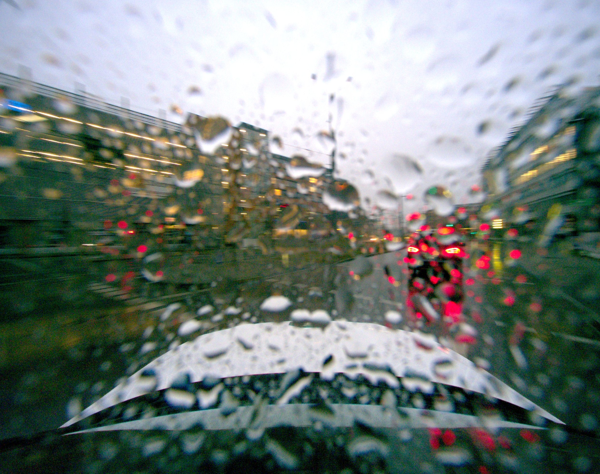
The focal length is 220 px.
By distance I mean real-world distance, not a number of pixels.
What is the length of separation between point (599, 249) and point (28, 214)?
5583 cm

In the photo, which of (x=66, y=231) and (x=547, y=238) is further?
(x=547, y=238)

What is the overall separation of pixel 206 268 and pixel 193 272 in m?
1.48

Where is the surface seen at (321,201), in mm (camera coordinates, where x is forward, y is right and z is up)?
(28147, 2148, 4176)

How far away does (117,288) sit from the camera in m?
6.57

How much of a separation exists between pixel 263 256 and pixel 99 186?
35.3 meters

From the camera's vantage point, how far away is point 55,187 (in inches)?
1259

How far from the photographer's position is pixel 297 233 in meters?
69.8

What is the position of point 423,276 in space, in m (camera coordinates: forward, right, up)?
(7.97, 4.25, -1.44)

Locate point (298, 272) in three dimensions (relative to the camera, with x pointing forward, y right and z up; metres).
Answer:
(9.61, -0.24, -1.56)

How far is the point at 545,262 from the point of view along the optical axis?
11.6 m

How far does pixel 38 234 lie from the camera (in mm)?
31339

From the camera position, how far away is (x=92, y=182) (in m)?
34.5

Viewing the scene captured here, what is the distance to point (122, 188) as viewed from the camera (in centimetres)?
3678

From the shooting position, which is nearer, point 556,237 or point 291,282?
point 291,282

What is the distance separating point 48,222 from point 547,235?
77756 millimetres

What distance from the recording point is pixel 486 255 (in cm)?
6820

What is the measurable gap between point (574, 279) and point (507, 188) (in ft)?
196

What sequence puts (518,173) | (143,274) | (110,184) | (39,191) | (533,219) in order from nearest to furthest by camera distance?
(143,274), (39,191), (110,184), (533,219), (518,173)

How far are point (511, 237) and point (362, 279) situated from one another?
217 feet

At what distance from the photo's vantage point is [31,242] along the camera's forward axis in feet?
101

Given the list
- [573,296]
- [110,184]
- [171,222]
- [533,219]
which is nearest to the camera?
[573,296]

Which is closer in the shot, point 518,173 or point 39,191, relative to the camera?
point 39,191
